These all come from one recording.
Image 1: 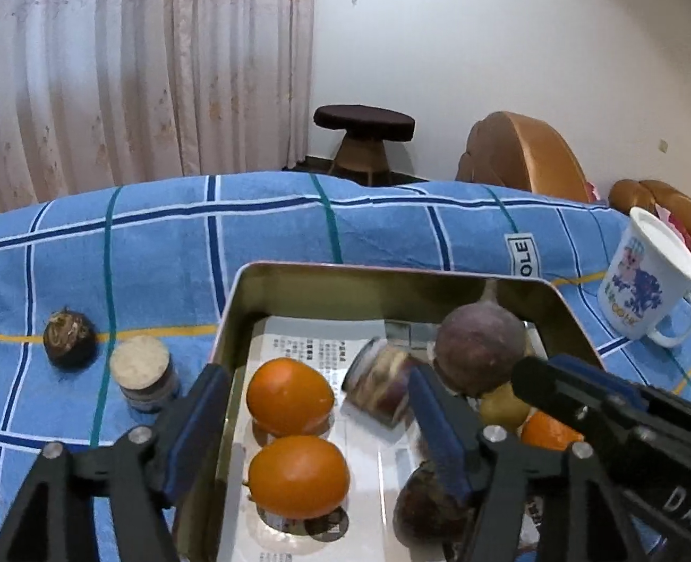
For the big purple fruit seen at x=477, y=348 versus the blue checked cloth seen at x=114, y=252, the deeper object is the blue checked cloth.
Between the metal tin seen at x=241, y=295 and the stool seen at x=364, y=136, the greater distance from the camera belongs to the stool.
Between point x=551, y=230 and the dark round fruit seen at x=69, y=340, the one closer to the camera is the dark round fruit seen at x=69, y=340.
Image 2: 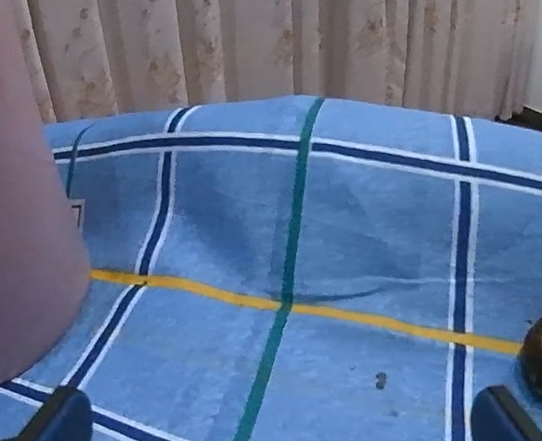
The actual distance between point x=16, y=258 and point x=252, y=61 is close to 95.3 cm.
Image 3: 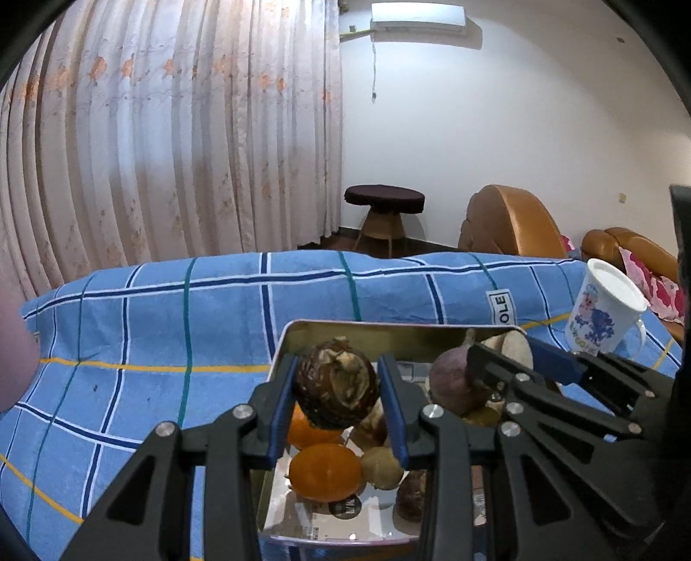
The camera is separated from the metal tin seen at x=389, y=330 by 19.7 cm.
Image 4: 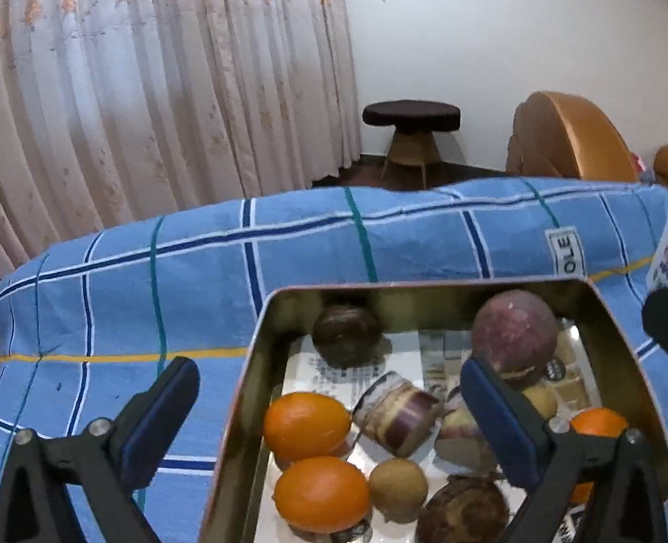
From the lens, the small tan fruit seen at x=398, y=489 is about 10.4 cm away.
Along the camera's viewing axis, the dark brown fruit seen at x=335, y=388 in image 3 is 9.6 cm out.
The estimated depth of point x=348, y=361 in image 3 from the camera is 10.2 cm.
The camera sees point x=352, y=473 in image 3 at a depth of 11.4 cm.
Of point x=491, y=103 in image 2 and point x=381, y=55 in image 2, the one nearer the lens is point x=381, y=55 in image 2.
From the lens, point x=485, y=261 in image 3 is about 26.7 cm away.
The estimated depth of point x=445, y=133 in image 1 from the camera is 211.3 cm.
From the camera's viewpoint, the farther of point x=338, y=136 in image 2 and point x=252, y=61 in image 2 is point x=252, y=61 in image 2.
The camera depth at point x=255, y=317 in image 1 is 19.0 cm.
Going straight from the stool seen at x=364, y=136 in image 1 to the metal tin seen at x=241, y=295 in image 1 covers 181.7 cm.
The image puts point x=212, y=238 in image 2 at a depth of 22.7 cm.
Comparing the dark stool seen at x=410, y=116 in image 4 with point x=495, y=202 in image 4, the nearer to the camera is point x=495, y=202 in image 4.
